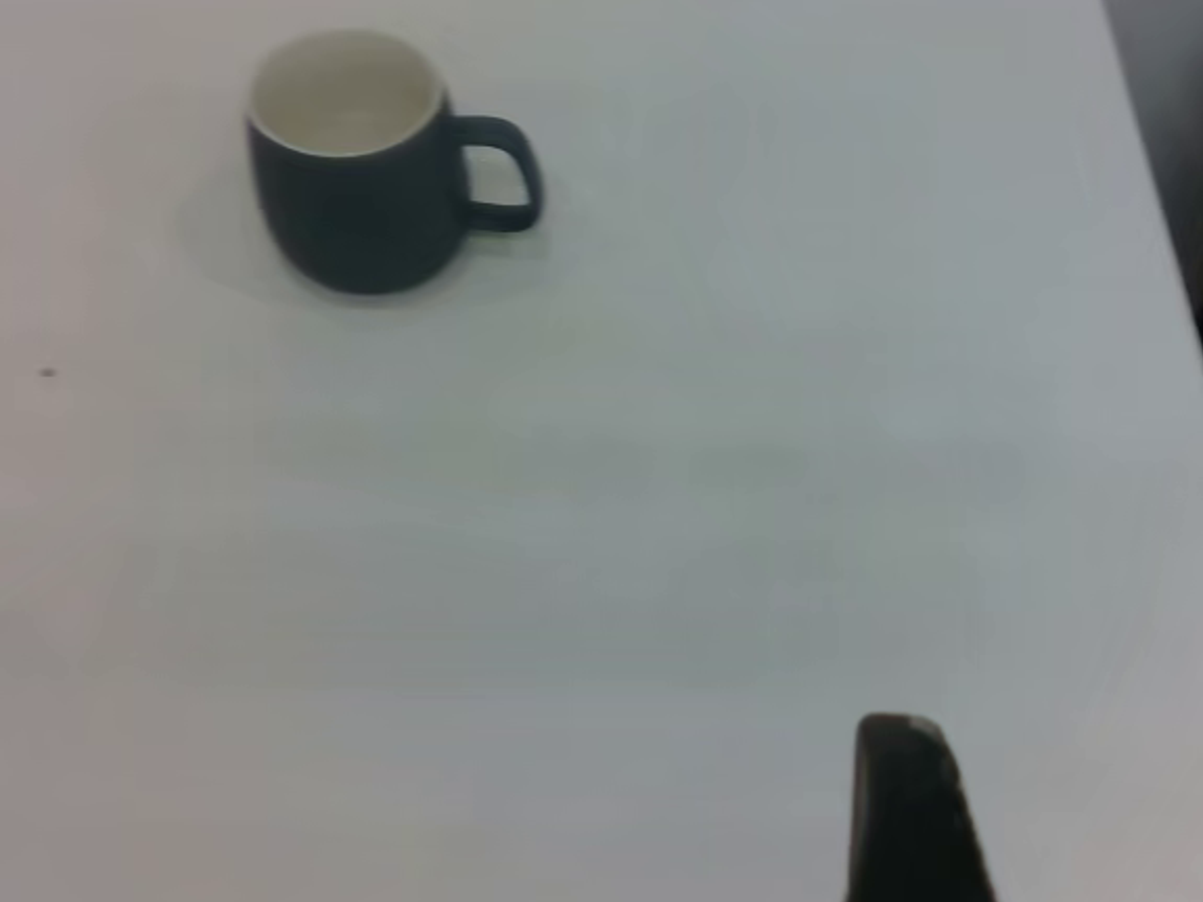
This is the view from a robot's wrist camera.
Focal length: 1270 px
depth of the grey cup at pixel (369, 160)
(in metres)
0.521 metres
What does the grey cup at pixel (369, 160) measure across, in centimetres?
9.8 centimetres
